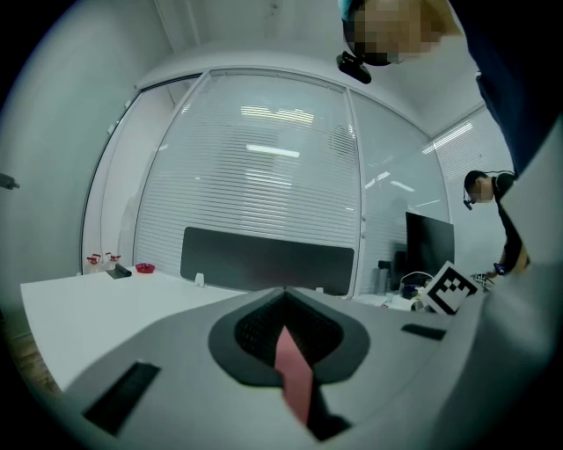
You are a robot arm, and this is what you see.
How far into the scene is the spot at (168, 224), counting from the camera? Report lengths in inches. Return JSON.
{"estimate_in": 21.3}
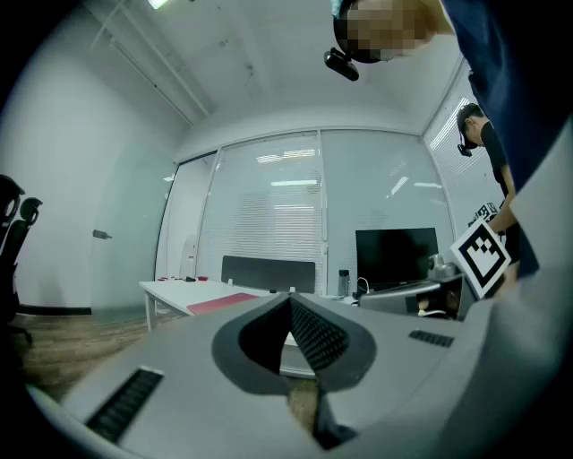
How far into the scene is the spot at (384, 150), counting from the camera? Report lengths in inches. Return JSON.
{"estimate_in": 42.6}
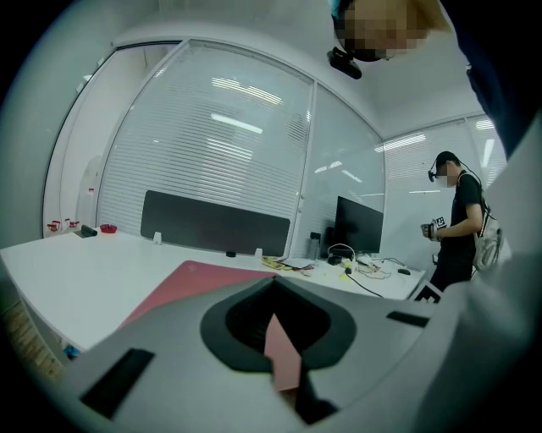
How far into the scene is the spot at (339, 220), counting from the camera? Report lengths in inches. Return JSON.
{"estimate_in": 30.7}
